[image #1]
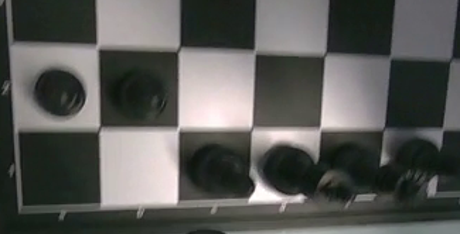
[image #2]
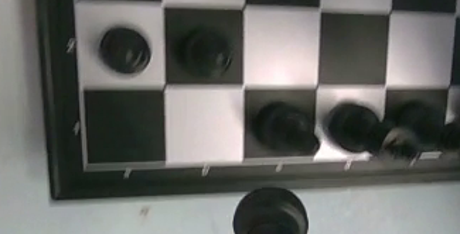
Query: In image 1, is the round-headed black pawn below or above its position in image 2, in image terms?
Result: below
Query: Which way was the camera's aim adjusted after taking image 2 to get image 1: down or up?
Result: up
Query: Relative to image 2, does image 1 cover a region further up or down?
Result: up
